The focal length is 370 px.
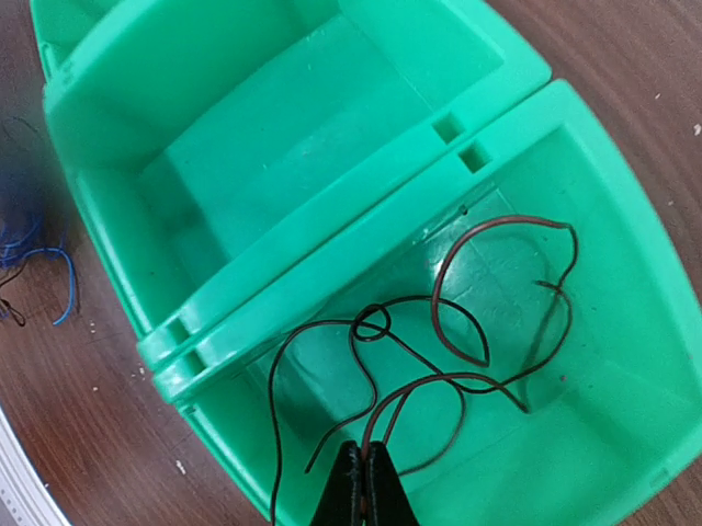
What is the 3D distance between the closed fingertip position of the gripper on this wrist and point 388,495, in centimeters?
2.8

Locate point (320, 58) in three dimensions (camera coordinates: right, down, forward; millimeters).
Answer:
(-18, -101, 167)

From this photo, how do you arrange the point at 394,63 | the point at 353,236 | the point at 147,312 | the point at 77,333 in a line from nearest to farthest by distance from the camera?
the point at 353,236
the point at 147,312
the point at 394,63
the point at 77,333

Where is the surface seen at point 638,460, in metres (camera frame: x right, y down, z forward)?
(0.086, 0.061, 0.079)

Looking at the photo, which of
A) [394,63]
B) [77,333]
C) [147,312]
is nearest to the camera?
[147,312]

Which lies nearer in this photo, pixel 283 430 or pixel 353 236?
pixel 353 236

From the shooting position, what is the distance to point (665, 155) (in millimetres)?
144

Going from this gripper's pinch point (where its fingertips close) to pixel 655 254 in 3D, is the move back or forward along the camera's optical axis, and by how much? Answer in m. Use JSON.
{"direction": "back", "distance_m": 0.018}

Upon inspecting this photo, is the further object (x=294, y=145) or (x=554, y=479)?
(x=294, y=145)

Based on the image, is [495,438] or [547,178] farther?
[495,438]

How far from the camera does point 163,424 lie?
18.2 centimetres

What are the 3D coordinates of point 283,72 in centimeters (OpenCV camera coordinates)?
(-3.7, -9.5, 17.0)

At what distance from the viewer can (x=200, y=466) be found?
0.178 m

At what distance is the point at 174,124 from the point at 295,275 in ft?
0.441

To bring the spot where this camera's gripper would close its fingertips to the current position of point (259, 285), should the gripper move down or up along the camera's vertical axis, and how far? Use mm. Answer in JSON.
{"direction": "up", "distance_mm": 48}

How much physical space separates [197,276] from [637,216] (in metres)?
0.181

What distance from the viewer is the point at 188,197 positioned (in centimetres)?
17.7

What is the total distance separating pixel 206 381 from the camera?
100mm

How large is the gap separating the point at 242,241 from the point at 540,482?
0.163 meters

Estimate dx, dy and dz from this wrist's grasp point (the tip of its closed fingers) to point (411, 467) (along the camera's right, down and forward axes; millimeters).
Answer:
(25, 45, 67)

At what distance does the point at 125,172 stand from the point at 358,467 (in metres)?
0.182

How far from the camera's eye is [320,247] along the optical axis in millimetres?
88

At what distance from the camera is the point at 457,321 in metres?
0.157

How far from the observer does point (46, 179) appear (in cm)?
20.3

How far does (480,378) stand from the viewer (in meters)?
0.154

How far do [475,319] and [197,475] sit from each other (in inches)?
6.94
